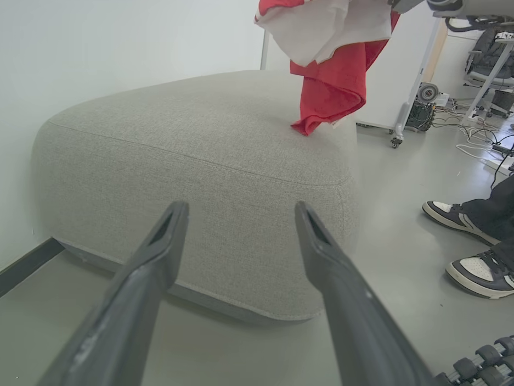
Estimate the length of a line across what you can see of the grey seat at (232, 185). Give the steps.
True span ≈ 50.5 cm
Opposite edges: (51, 118), (357, 231)
Apparent span = √((357 − 51)² + (231 − 118)²) = 326 px
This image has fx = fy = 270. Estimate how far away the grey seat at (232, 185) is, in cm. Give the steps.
Distance = focal length × true span ÷ apparent span = 270 × 50.5 ÷ 326 = 41.8 cm
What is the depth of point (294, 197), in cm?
33.0
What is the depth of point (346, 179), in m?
0.36
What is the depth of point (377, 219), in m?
0.86
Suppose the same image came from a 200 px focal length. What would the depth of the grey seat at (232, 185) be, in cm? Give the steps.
Distance = focal length × true span ÷ apparent span = 200 × 50.5 ÷ 326 = 31.0 cm
